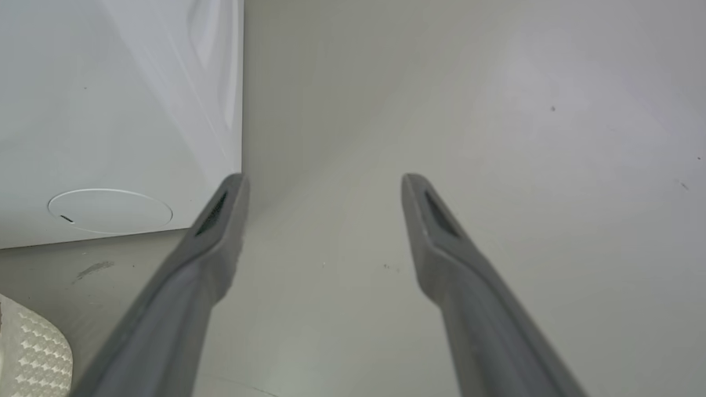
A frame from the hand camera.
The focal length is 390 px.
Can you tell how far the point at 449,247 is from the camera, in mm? 90
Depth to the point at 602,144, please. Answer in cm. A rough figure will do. 54
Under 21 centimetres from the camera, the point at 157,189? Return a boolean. False
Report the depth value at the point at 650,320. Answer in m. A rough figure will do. 0.43
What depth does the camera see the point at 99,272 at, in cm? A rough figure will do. 44
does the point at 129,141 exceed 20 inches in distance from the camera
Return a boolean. False
